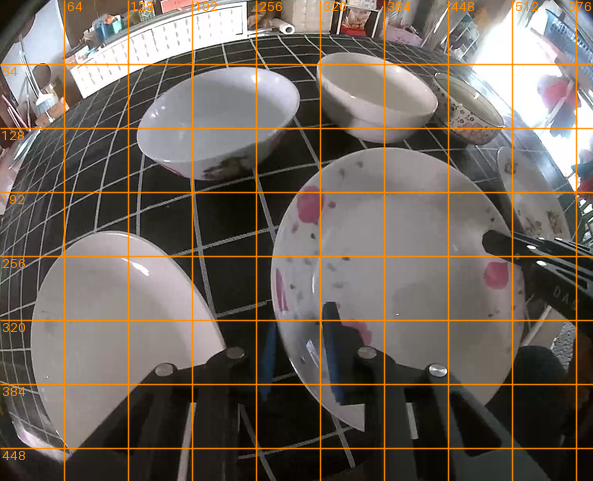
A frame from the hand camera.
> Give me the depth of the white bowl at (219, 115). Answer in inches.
6.8 in
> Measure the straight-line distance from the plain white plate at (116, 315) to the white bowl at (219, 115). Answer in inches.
6.8 in
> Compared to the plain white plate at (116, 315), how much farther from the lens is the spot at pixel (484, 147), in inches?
4.7 in
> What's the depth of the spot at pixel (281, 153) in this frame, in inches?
7.5 in
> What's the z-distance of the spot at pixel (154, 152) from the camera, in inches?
4.9 in
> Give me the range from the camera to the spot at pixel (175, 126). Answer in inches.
6.0 in
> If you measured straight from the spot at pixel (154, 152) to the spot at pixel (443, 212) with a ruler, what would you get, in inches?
8.5 in
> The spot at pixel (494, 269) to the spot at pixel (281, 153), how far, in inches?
8.1 in
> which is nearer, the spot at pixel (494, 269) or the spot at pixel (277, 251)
the spot at pixel (277, 251)
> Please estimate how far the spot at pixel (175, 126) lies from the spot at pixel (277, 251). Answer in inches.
5.3 in
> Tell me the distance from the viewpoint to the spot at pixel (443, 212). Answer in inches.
6.4 in
